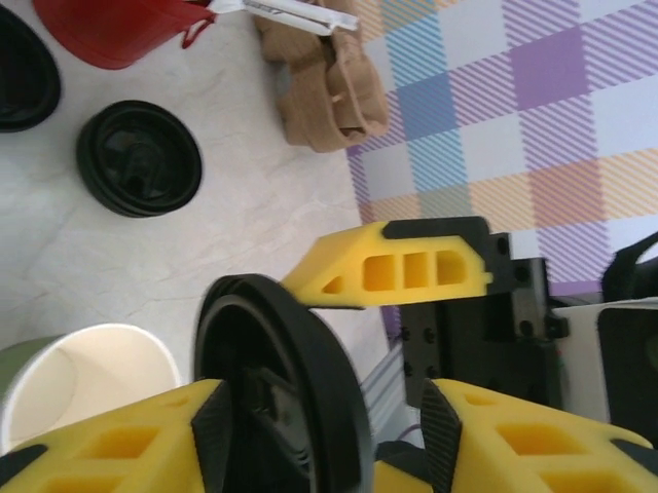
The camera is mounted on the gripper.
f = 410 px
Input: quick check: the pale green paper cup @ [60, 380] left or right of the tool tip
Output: left
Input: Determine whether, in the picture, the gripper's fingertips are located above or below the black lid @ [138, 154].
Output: below
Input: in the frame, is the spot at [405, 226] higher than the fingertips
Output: yep
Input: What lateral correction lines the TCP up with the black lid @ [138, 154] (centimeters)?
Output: left 14.8 cm
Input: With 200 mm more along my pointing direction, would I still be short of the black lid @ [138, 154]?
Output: yep
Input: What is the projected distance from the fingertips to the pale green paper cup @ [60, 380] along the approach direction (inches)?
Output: 5.8 in
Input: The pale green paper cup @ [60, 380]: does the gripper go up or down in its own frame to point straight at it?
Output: down
